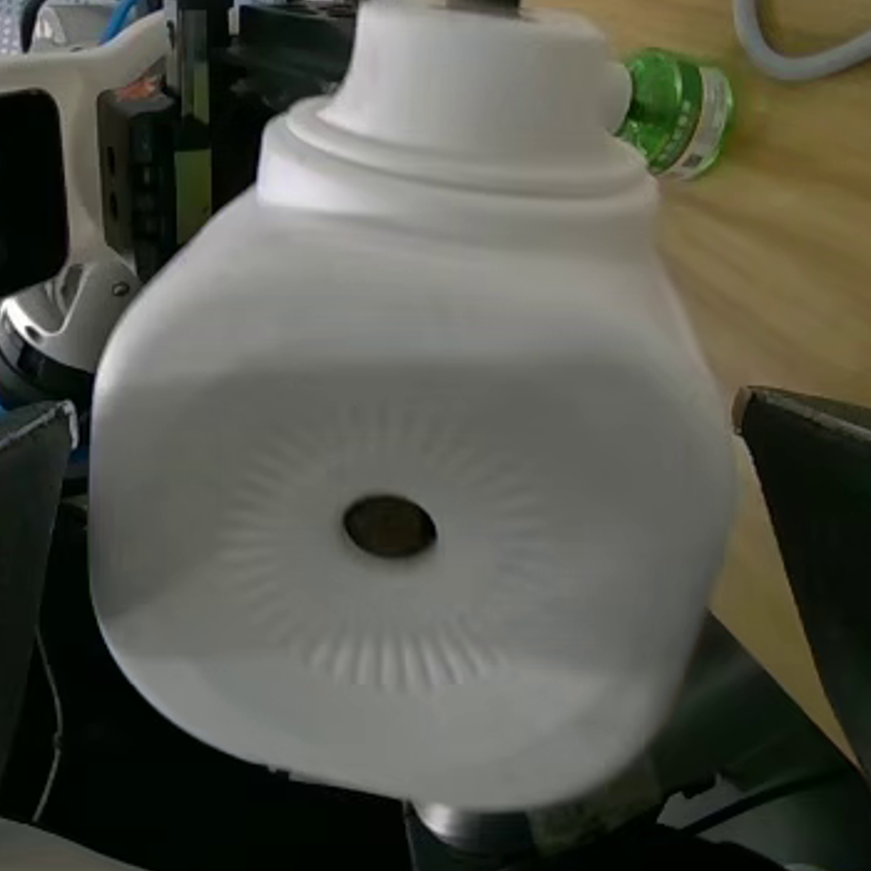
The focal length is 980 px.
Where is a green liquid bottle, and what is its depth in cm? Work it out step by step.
Position in the image: (678, 125)
Edge pixels: (666, 175), (686, 57)
Size in pixels = √((686 - 666)² + (175 - 57)²) = 120 px
Actual size ≈ 4.3 cm
Depth = focal length × actual size / size in pixels = 980 × 4.3 / 120 = 35.1 cm
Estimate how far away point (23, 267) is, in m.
0.202
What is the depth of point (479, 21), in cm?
7.5
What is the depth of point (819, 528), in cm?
9.0
